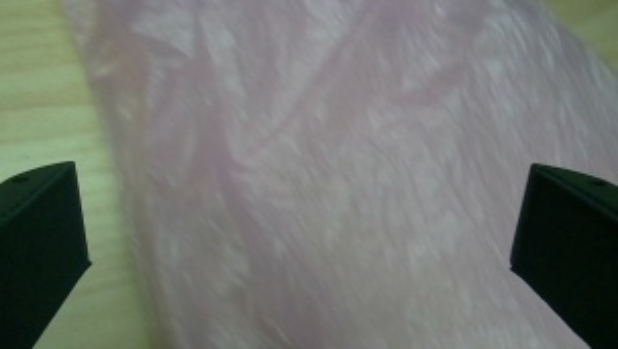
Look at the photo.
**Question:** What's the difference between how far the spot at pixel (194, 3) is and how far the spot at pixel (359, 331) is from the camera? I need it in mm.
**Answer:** Approximately 36 millimeters.

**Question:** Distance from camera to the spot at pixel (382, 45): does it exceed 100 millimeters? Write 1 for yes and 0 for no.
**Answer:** 1

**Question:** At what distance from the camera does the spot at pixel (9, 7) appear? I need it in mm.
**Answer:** Approximately 156 millimeters.

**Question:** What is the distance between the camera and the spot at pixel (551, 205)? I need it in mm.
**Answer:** Approximately 90 millimeters.

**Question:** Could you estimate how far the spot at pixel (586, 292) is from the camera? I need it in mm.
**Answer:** Approximately 82 millimeters.

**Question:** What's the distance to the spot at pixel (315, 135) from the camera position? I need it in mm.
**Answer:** Approximately 164 millimeters.

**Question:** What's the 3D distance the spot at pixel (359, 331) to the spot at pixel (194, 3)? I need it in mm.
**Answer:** Approximately 143 millimeters.

